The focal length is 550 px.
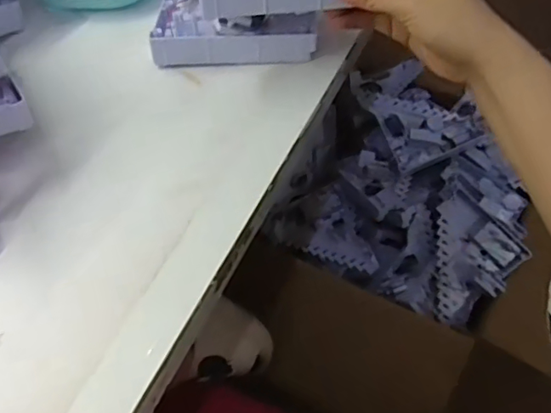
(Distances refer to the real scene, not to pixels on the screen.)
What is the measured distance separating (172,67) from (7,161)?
154 mm

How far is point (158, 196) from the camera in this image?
38.7cm

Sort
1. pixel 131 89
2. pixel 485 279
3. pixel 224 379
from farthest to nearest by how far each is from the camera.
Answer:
pixel 485 279
pixel 224 379
pixel 131 89

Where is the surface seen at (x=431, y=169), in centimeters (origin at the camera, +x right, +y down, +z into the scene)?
(23.1, -5.6, 84.7)

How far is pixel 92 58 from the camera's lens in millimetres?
465

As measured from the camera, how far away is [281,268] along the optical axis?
0.801 m

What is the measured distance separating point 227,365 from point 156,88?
0.980ft

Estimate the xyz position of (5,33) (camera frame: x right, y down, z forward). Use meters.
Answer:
(-0.239, -0.153, 0.461)

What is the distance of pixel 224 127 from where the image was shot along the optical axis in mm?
421

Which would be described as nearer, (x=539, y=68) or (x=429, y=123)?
(x=539, y=68)

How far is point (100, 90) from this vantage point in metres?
0.440

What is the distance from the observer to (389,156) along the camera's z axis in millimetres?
835

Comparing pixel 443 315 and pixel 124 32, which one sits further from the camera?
pixel 443 315

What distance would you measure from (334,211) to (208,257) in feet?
1.620

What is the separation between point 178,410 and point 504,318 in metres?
0.453

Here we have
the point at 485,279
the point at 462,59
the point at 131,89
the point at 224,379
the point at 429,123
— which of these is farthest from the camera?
the point at 429,123

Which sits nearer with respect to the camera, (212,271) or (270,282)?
(212,271)

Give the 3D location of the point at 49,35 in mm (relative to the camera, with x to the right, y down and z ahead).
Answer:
(-206, -156, 478)

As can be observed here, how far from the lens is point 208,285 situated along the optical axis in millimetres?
342

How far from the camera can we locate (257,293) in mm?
785

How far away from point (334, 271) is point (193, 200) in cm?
44.2

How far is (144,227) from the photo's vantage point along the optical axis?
371 mm

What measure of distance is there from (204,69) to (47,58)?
5.61 inches
